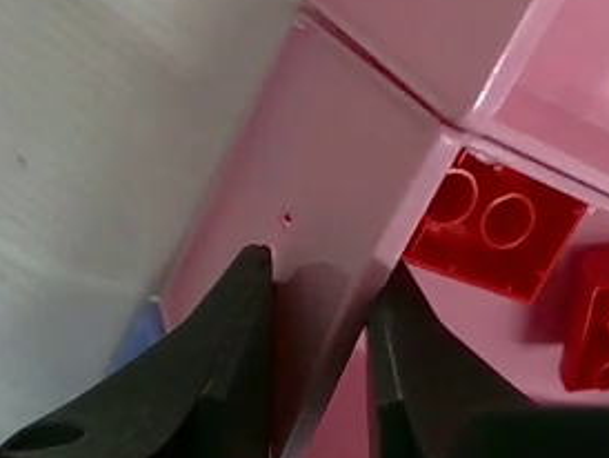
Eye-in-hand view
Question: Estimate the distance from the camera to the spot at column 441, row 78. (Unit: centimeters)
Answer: 11.8 centimeters

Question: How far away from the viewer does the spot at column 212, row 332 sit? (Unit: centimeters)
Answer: 10.4 centimeters

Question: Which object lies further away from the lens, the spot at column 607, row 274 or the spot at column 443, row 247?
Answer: the spot at column 607, row 274

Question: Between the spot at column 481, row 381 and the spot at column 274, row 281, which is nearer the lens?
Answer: the spot at column 481, row 381

